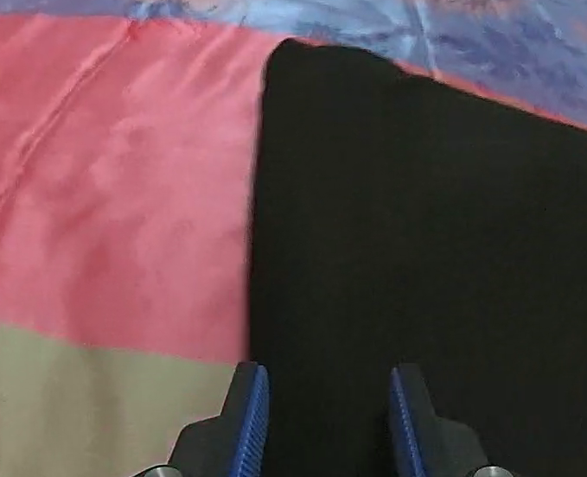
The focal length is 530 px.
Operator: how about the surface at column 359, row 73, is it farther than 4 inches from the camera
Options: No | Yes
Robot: Yes
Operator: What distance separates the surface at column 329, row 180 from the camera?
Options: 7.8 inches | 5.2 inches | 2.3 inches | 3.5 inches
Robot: 7.8 inches
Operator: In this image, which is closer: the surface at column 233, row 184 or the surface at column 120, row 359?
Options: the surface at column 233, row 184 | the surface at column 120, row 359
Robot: the surface at column 120, row 359
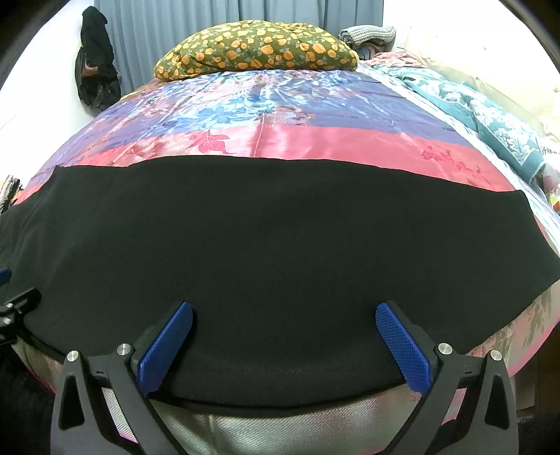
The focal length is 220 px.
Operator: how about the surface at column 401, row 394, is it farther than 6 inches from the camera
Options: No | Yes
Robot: No
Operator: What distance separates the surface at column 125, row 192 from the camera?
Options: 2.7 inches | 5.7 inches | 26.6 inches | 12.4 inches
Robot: 5.7 inches
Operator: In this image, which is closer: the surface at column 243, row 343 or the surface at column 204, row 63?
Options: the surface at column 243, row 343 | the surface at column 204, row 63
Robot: the surface at column 243, row 343
